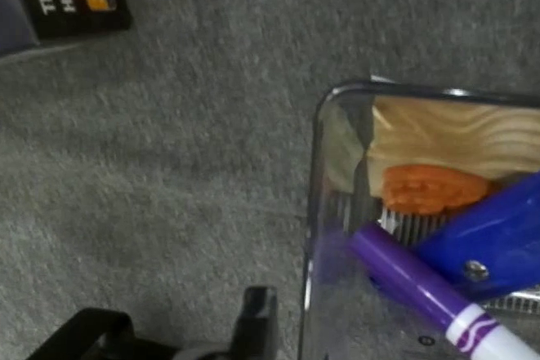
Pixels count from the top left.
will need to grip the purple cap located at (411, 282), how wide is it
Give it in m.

0.015 m

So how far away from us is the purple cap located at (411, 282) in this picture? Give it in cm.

18.6 cm

